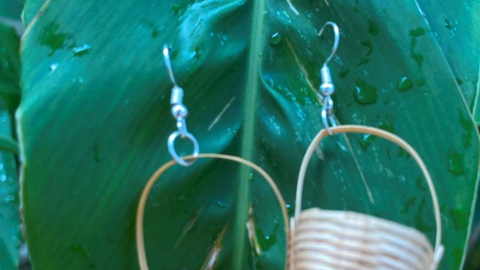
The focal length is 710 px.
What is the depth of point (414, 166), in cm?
14.0
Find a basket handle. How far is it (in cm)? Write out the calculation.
Location: (171, 164)
Edges: (135, 225), (273, 182)
Span in pixels = sqrt((273 - 135)^2 + (225 - 182)^2) = 145 px
Physical span ≈ 2.6 cm
Distance = focal length * physical span / span in pixels = 710 * 2.6 / 145 = 12.7 cm
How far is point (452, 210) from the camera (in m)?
0.138
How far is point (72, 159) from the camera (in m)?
0.131
